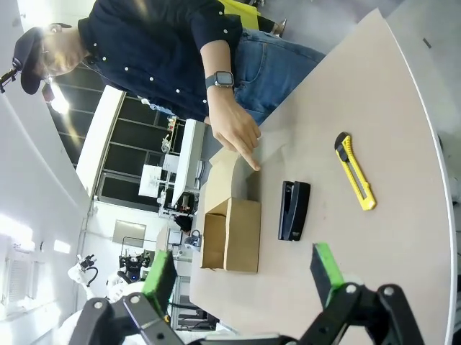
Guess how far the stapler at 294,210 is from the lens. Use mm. 469 millimeters, roughly.
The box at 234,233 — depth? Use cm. Around 61.3 centimeters.
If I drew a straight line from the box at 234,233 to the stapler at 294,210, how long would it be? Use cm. It's about 19.5 centimeters.
